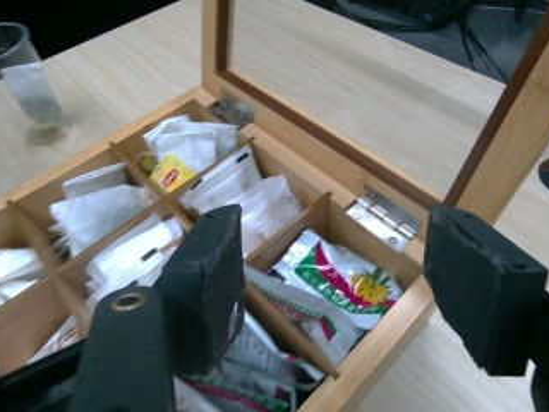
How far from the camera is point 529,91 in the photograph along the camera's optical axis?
132 millimetres

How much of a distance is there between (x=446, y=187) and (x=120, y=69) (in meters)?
0.419

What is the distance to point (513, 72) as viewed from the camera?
0.443ft

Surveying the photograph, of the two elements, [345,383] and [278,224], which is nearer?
[345,383]

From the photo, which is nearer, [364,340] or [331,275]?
[364,340]

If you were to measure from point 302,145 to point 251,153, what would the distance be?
0.036 meters

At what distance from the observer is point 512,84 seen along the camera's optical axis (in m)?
0.136

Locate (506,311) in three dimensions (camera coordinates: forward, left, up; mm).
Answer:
(65, -42, -19)

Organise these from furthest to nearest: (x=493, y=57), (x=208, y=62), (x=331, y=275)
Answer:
1. (x=208, y=62)
2. (x=331, y=275)
3. (x=493, y=57)

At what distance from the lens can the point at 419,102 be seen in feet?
0.585

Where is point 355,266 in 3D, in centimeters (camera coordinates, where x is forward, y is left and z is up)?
(20.2, -4.5, -3.3)

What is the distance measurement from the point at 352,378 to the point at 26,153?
0.381m

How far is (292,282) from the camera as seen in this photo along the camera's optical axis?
19.7 centimetres

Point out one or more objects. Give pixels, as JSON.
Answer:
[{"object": "clear plastic cup", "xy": [4, 66]}]

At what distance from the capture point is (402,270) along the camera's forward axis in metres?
0.194

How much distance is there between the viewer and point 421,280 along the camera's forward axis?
6.97 inches

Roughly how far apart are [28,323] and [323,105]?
20.6 cm

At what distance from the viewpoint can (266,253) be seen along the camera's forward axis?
0.201m
